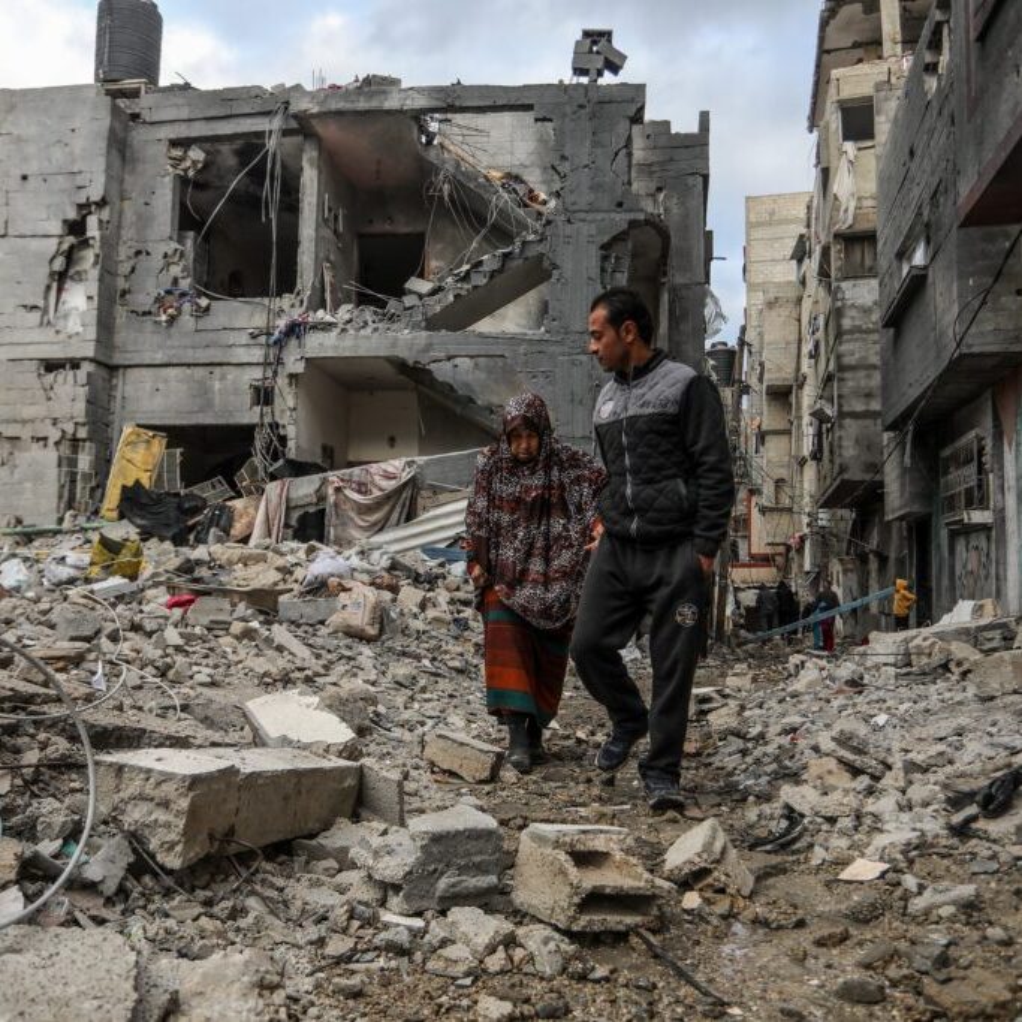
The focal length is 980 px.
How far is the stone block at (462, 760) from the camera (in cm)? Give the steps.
Endpoints: (422, 743), (500, 771)
Physical span: about 35.1 cm
Span in pixels = sqrt((500 - 422)^2 + (771 - 743)^2) = 83 px
Depth = focal length * physical span / span in pixels = 980 * 35.1 / 83 = 414.4 cm
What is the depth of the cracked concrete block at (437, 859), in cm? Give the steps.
Endpoints: (358, 866), (501, 828)
Physical span: about 38.9 cm
Span in pixels = sqrt((501 - 358)^2 + (866 - 828)^2) = 148 px
Depth = focal length * physical span / span in pixels = 980 * 38.9 / 148 = 257.6 cm
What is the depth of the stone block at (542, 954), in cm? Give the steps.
Endpoints: (515, 932), (568, 966)
Physical span: about 14.6 cm
Span in pixels = sqrt((568 - 515)^2 + (966 - 932)^2) = 63 px
Depth = focal length * physical span / span in pixels = 980 * 14.6 / 63 = 227.1 cm
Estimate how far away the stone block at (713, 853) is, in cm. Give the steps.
Endpoints: (662, 873), (752, 874)
Physical span: about 25.7 cm
Span in pixels = sqrt((752 - 662)^2 + (874 - 873)^2) = 90 px
Depth = focal length * physical span / span in pixels = 980 * 25.7 / 90 = 279.8 cm
